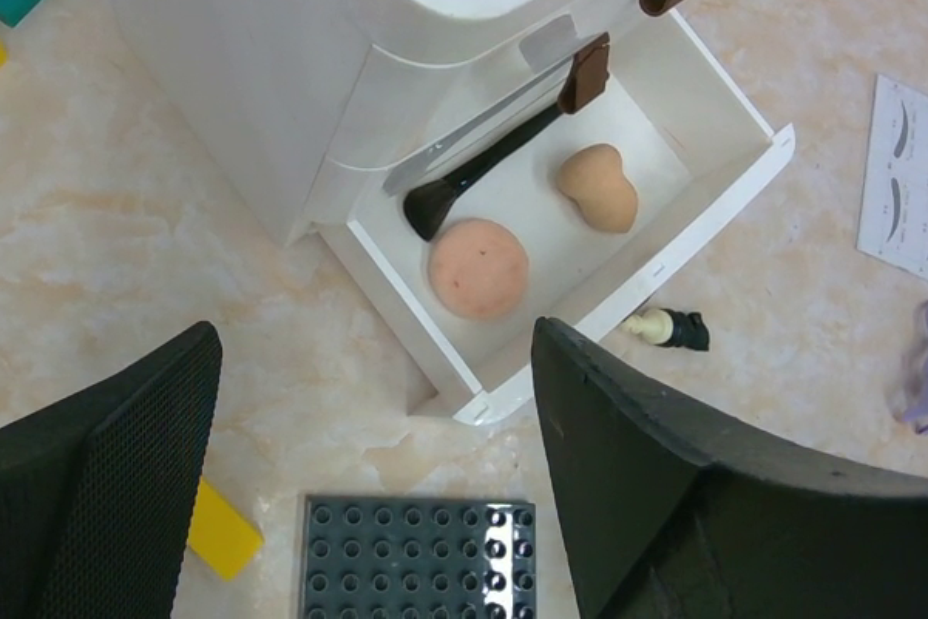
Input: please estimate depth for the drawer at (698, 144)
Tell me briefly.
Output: Estimated at 42.4 centimetres.
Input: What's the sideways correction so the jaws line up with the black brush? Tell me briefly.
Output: My estimate is 3.1 centimetres to the right.
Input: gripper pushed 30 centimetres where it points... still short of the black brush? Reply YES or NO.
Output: NO
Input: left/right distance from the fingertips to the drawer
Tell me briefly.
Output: Roughly 20.6 centimetres to the right for the drawer.
